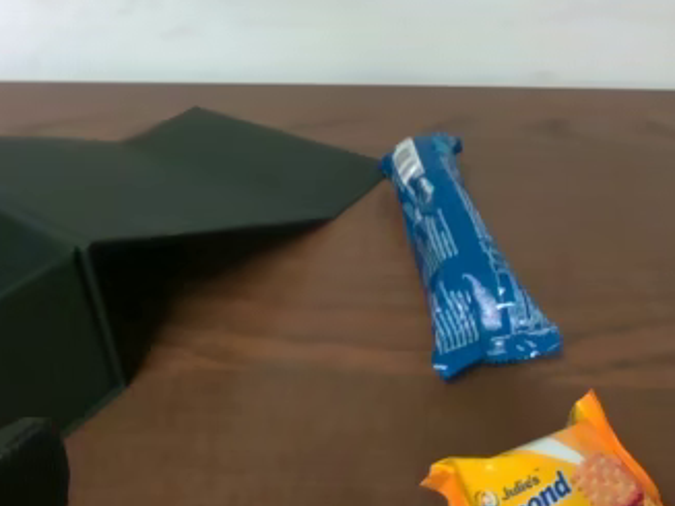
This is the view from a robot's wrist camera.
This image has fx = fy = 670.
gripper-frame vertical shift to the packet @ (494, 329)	Down: 10 cm.
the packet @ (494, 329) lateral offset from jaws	Right: 5 cm.
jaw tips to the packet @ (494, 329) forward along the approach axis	18 cm.
